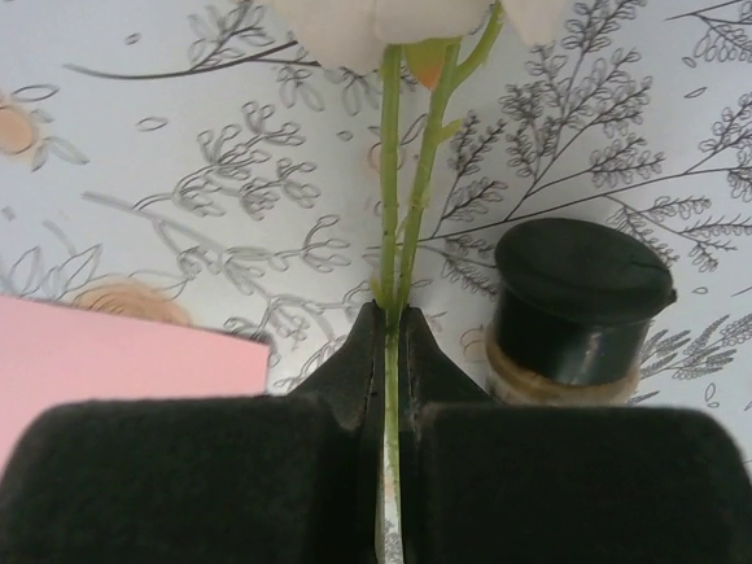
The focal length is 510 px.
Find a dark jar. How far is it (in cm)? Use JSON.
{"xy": [585, 288], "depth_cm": 10.9}
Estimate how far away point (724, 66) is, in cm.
12.2
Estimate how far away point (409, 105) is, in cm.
12.5
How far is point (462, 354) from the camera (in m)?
0.162
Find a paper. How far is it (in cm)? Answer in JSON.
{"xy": [52, 355], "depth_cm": 15.9}
